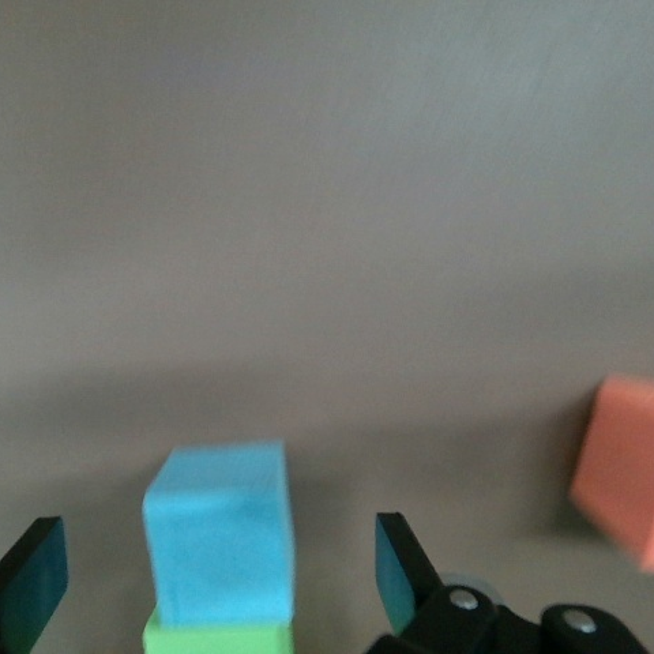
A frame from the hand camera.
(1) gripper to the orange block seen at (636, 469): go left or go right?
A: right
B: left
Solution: A
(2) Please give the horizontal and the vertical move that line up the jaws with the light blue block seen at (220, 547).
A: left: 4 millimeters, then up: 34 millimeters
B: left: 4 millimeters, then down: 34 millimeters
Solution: B
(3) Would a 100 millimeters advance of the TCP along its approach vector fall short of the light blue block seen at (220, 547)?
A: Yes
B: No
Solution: B
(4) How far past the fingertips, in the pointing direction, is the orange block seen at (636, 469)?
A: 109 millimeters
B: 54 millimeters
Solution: B
